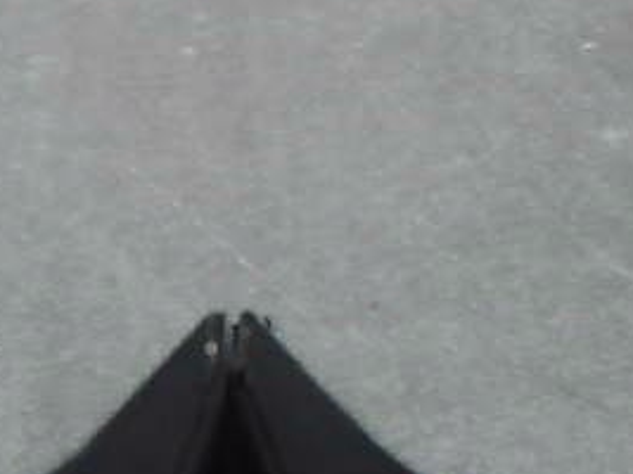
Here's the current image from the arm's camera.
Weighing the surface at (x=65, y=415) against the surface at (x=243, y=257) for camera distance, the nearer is the surface at (x=65, y=415).
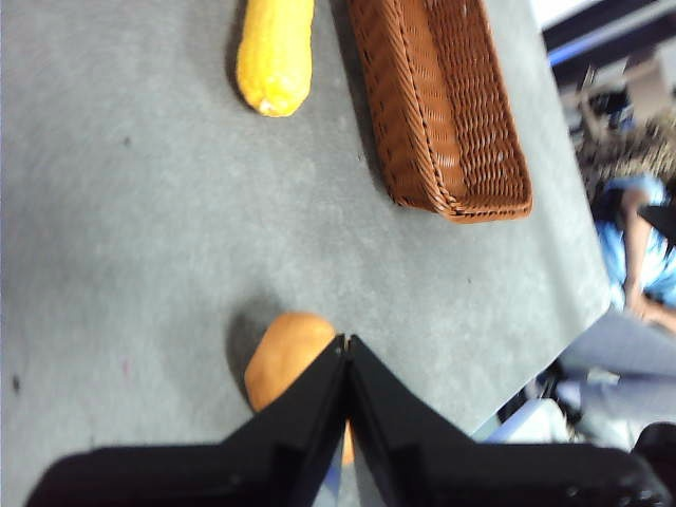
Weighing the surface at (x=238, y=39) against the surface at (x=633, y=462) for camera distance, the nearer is the surface at (x=633, y=462).
